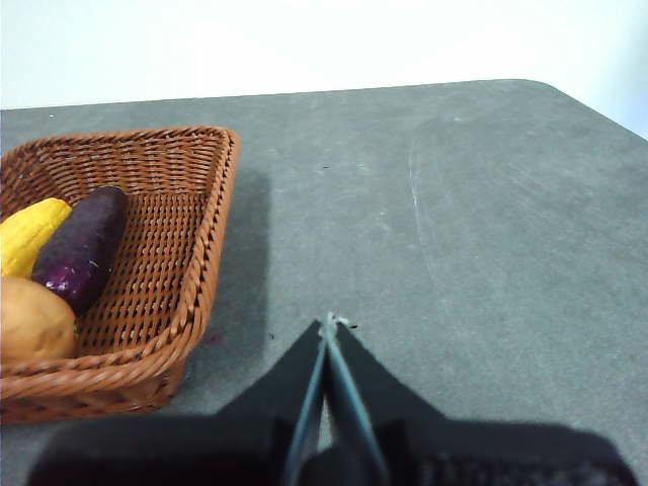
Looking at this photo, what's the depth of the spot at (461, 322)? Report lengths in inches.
11.7 in
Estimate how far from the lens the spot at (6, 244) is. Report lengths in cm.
29.3 cm
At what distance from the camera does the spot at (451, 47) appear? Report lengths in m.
0.697 m
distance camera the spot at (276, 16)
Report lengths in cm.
64.9 cm
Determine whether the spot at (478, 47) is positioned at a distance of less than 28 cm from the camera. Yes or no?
No
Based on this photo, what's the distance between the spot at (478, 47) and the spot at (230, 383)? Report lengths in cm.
64.4 cm
